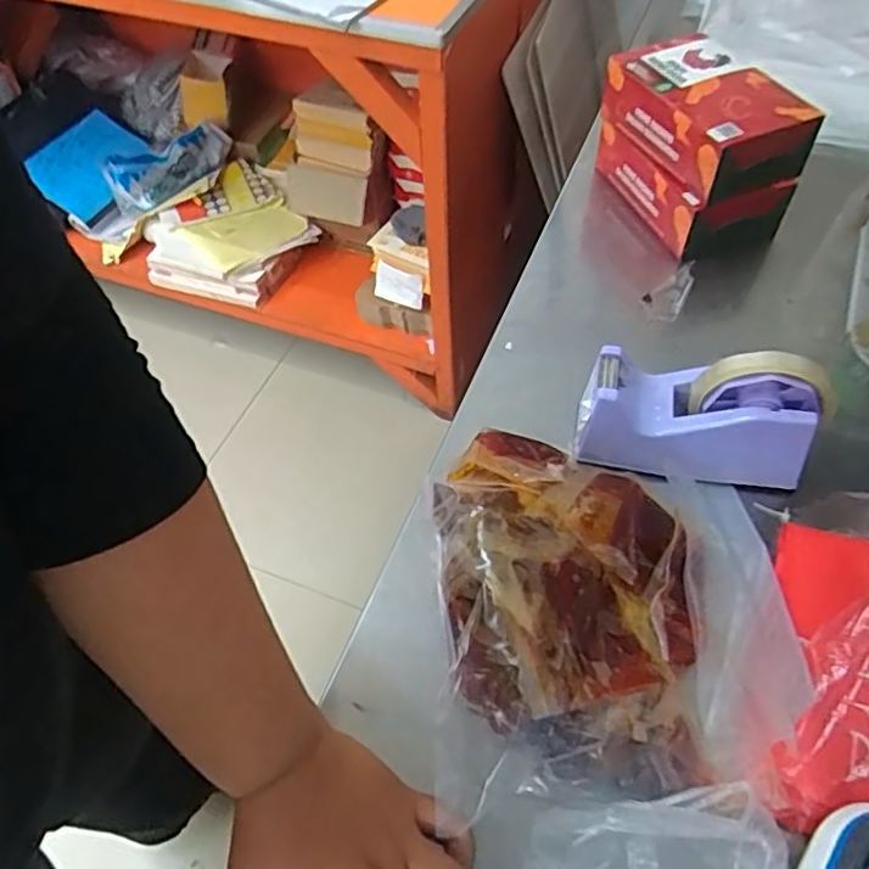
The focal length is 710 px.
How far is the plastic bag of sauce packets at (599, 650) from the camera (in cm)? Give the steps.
Edge pixels: (476, 436), (473, 821)
Physical size ~ 24.9 cm
Apparent size = sqrt((476 - 473)**2 + (821 - 436)**2) = 385 px
Depth = focal length * physical size / apparent size = 710 * 24.9 / 385 = 45.9 cm
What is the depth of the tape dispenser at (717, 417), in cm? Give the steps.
Edge pixels: (579, 402), (818, 424)
Physical size ~ 17.5 cm
Apparent size = sqrt((818 - 579)**2 + (424 - 402)**2) = 240 px
Depth = focal length * physical size / apparent size = 710 * 17.5 / 240 = 51.8 cm
